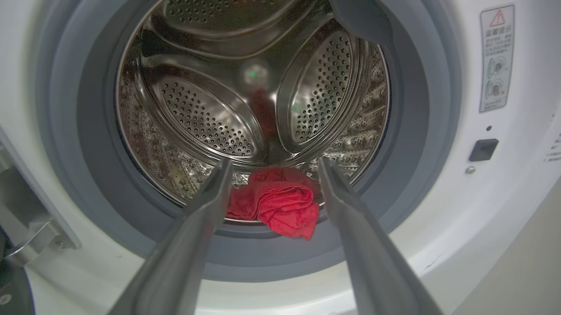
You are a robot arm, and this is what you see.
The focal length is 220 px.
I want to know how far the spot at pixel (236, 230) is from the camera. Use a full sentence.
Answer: The camera is separated from the spot at pixel (236, 230) by 32.3cm.
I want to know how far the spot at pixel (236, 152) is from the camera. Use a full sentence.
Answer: The camera is separated from the spot at pixel (236, 152) by 61.5cm.
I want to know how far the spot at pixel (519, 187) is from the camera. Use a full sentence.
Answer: The camera is separated from the spot at pixel (519, 187) by 20.6cm.
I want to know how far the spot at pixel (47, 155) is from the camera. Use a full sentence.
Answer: The camera is separated from the spot at pixel (47, 155) by 16.4cm.
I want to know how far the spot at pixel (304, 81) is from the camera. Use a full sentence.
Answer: The camera is separated from the spot at pixel (304, 81) by 53.1cm.
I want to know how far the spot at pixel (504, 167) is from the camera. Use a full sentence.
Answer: The camera is separated from the spot at pixel (504, 167) by 20.6cm.
